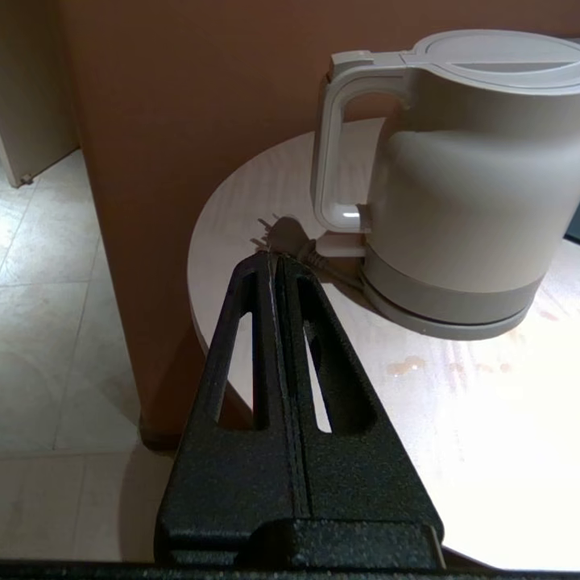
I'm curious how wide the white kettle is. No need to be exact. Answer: 176 millimetres
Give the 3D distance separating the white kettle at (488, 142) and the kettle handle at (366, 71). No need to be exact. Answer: 86 millimetres
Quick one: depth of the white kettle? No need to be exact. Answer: 315 millimetres
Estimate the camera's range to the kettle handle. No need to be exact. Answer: 326 millimetres
